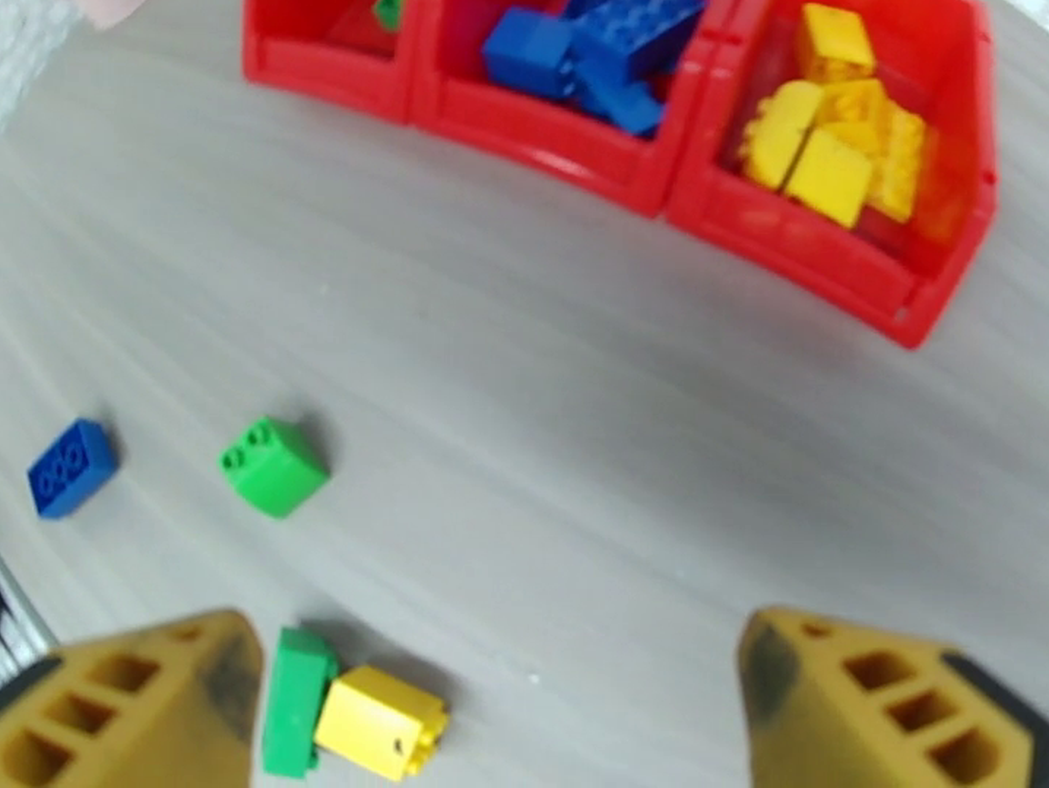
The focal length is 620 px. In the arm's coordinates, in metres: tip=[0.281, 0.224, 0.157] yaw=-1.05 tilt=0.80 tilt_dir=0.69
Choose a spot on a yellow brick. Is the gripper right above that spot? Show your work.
Yellow brick: pixel (380, 720)
Where the gripper would land: (579, 582)
Error right in the picture ≈ -0.073 m
Error up in the picture ≈ -0.055 m
Picture right, in the arm's axes = (cos(yaw), sin(yaw)) = (cos(-1.05), sin(-1.05)) = (0.498, -0.867)
Picture up, in the arm's axes = (-sin(yaw), cos(yaw)) = (0.867, 0.498)
Move = error right * picture right + error up * picture up = -0.073 * (0.498, -0.867) + (-0.055) * (0.867, 0.498) = (-0.084, 0.036) m
New position = tip + move = (0.281, 0.224) + (-0.084, 0.036) = (0.197, 0.260) m
Distance to move = sqrt((-0.084)^2 + 0.036^2) = 0.091 m
Lined up (within 0.02 m)? 0.091 >= 0.02, so no
